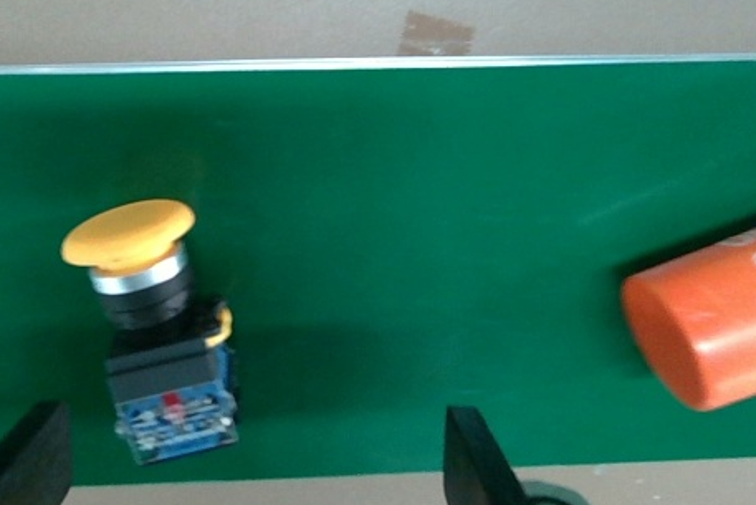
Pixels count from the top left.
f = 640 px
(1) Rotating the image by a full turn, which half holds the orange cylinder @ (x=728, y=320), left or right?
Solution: Right
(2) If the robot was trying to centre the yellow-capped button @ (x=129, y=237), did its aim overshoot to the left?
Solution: No
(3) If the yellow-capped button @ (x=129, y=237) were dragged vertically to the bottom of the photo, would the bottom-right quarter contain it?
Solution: No
